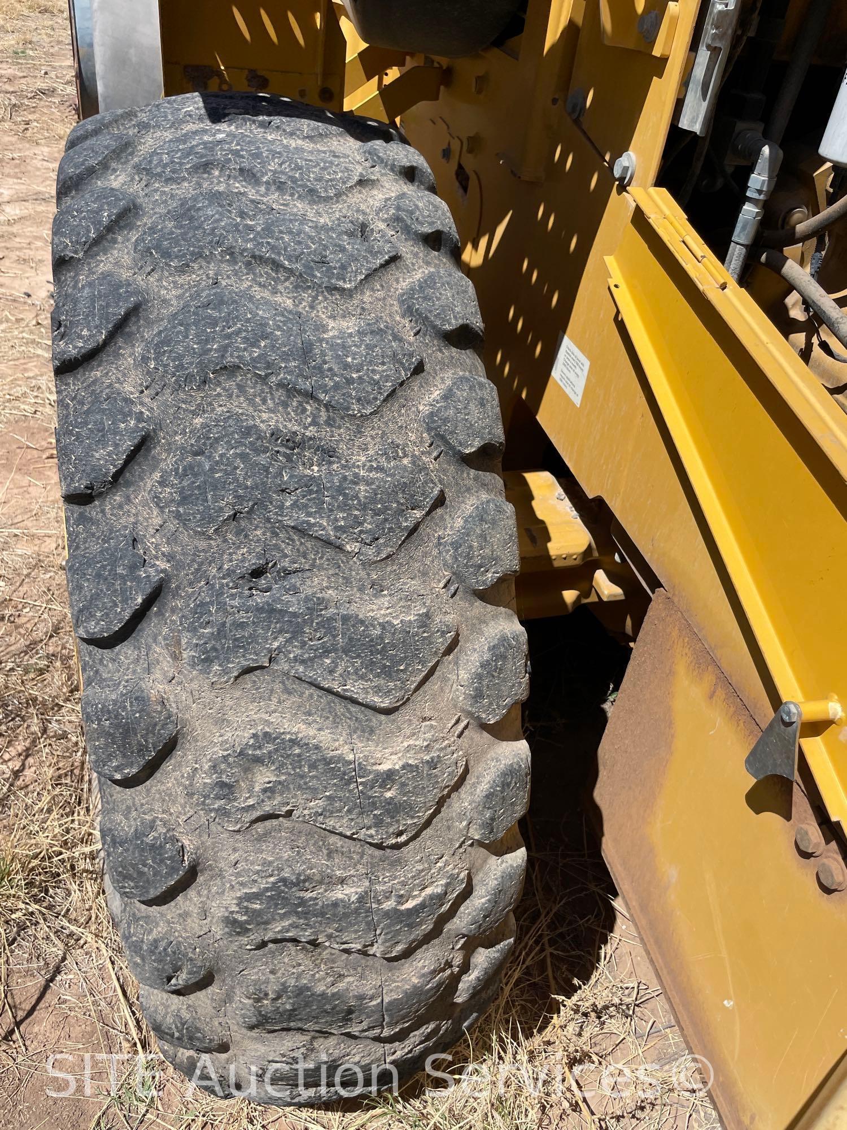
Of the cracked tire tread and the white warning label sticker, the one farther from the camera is the white warning label sticker.
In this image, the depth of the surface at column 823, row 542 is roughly six feet.
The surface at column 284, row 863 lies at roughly six feet from the camera.
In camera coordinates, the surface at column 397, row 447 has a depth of six feet.
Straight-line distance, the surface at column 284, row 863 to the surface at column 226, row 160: three feet.
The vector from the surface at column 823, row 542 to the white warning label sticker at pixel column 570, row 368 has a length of two feet.
